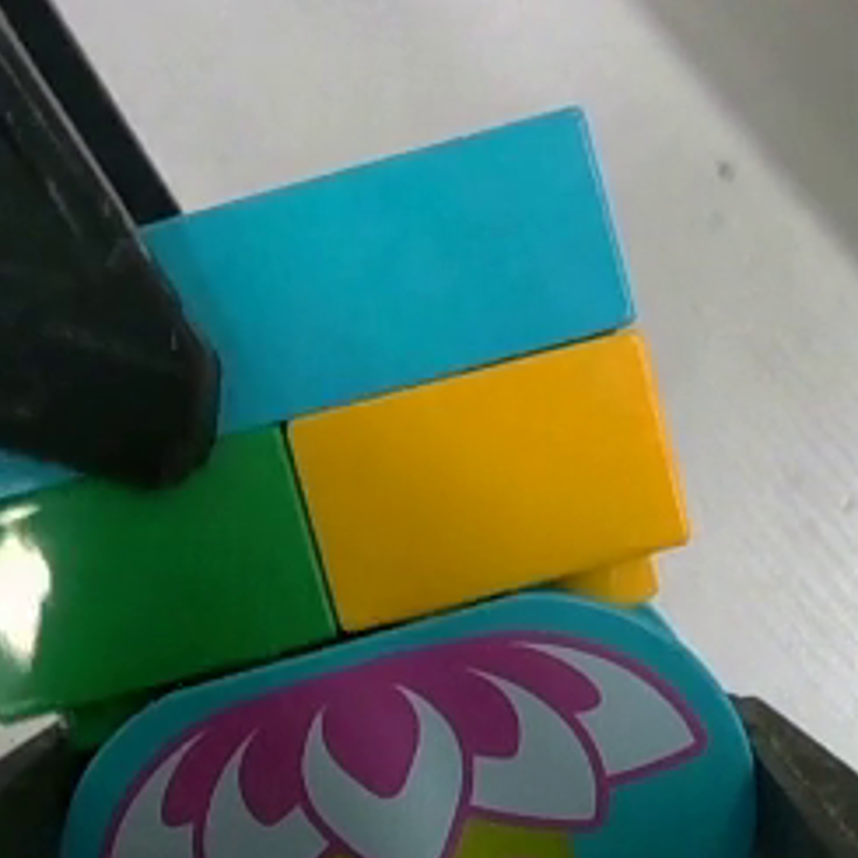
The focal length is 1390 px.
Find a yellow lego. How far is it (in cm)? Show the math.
Pixel: (520, 474)
Opposite edges: (318, 543), (668, 455)
Apparent size = sqrt((668 - 318)**2 + (543 - 455)**2) = 361 px
Physical size ~ 3.0 cm
Distance = focal length * physical size / apparent size = 1390 * 3.0 / 361 = 11.6 cm
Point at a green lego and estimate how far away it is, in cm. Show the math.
Pixel: (99, 590)
Opposite edges: (111, 484), (167, 683)
Apparent size = sqrt((167 - 111)**2 + (683 - 484)**2) = 207 px
Physical size ~ 1.8 cm
Distance = focal length * physical size / apparent size = 1390 * 1.8 / 207 = 12.1 cm
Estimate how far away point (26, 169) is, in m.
0.107
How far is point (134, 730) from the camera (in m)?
0.116
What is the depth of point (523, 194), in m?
0.114
